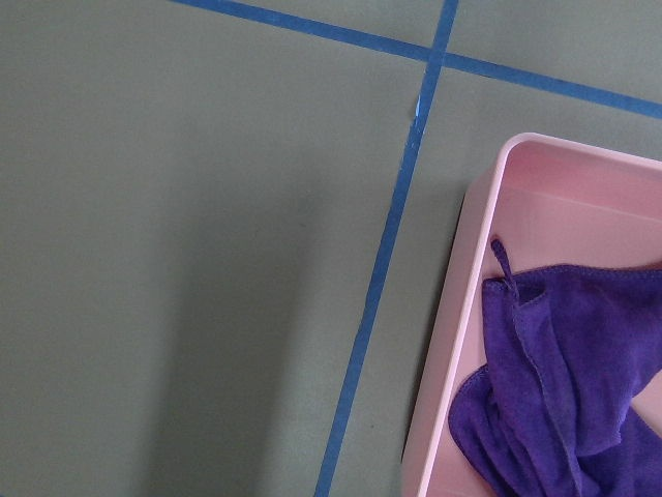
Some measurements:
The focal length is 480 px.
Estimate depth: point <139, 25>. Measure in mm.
It's roughly 348mm from the lens.

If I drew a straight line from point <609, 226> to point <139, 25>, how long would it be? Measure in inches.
Estimated: 14.4in.

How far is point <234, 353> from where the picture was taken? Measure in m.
I'd say 0.351m.

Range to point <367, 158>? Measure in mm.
Its depth is about 343mm.

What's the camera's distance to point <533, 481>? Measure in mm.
Close to 317mm.

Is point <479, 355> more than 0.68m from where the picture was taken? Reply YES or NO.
NO

